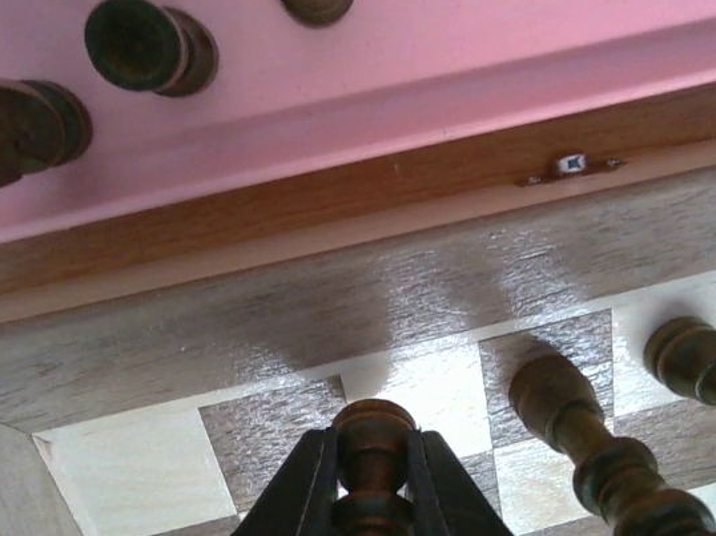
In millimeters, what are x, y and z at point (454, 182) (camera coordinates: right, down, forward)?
(23, -20, 125)

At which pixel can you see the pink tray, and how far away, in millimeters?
[509,32], 113 millimeters

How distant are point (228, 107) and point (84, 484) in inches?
3.42

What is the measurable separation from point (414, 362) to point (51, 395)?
0.07 m

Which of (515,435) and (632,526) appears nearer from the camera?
(632,526)

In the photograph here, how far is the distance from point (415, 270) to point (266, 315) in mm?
31

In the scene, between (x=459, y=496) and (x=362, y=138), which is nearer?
(x=459, y=496)

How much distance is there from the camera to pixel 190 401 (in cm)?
10.8

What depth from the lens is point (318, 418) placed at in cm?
11.3

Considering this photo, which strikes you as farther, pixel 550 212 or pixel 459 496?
pixel 550 212

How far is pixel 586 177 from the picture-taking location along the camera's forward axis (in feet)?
0.38

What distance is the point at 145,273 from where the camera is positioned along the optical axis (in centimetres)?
11.4

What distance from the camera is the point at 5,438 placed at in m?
0.11

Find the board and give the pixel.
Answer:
[216, 351]

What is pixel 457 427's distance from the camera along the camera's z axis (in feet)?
0.39

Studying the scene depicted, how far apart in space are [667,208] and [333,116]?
7.3 centimetres

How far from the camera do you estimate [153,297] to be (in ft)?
0.33

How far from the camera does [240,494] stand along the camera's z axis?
117mm

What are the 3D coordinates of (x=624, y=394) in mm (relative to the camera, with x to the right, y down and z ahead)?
(63, 30, 121)
